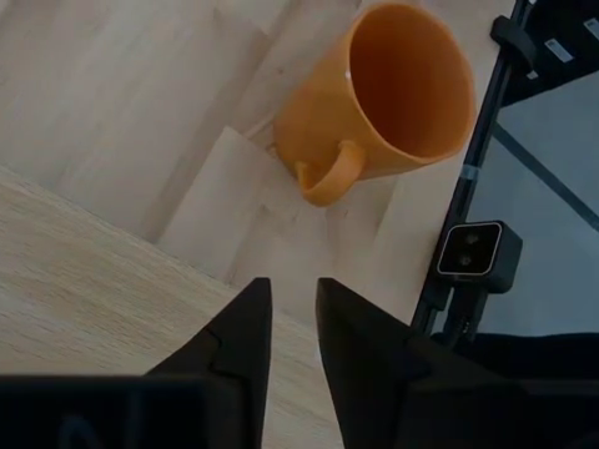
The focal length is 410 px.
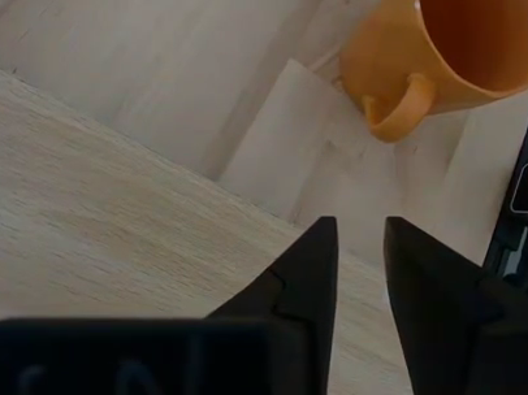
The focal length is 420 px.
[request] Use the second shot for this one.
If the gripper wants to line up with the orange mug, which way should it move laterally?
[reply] Right
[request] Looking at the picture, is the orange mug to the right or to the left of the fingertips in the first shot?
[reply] Right
